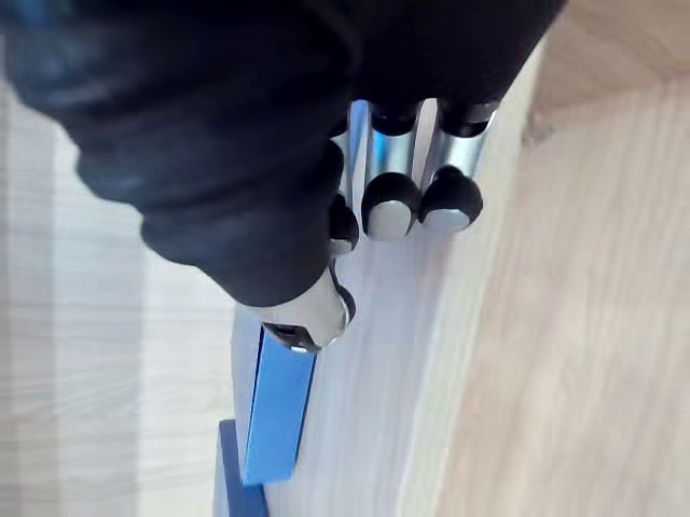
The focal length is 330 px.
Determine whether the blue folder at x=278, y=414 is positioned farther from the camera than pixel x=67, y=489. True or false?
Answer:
false
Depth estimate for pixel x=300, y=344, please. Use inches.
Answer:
approximately 3.8 in
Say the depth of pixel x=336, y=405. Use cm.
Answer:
approximately 21.9 cm
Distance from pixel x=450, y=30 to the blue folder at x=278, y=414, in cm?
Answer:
approximately 24.9 cm
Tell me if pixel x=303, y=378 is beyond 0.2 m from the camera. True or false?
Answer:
true
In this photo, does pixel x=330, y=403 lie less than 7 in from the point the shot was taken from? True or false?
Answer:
false
